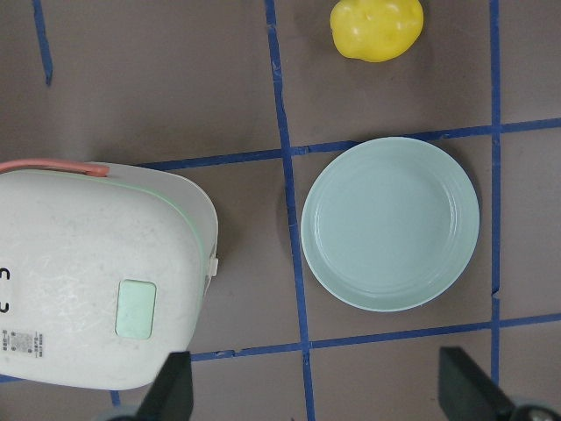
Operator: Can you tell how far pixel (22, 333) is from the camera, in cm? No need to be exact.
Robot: 29 centimetres or so.
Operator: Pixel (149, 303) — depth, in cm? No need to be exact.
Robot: 29 centimetres.
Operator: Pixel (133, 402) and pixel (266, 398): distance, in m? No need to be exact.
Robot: approx 0.17 metres
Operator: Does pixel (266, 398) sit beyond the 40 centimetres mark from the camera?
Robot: Yep.
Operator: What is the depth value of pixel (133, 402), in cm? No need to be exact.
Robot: That's 52 centimetres.
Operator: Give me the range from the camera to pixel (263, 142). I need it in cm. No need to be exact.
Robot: Pixel (263, 142) sits about 45 centimetres away.
